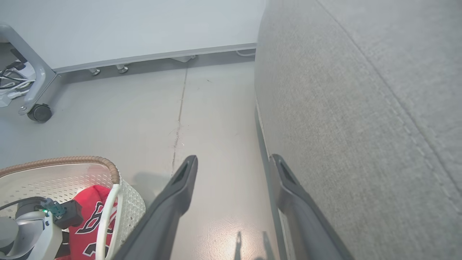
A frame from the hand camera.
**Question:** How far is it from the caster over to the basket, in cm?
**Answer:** 42.9 centimeters

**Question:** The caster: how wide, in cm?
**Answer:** 6.0 centimeters

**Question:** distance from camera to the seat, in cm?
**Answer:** 11.0 centimeters

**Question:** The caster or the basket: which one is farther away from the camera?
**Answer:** The caster

